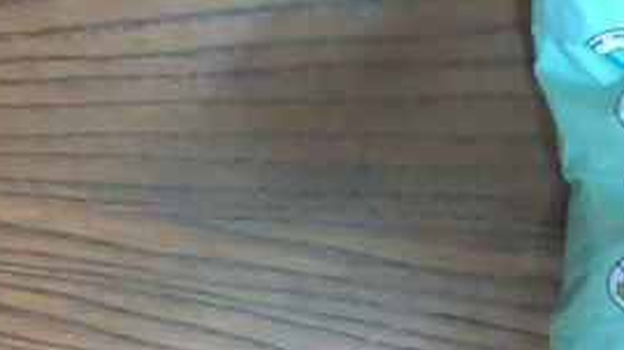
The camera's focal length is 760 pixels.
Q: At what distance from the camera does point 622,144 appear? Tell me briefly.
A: Looks like 7.0 in.
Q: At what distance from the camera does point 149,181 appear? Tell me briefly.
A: Looks like 8.6 in.
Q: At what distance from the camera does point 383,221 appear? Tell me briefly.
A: Looks like 8.4 in.
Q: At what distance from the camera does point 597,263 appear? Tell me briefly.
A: Looks like 7.0 in.
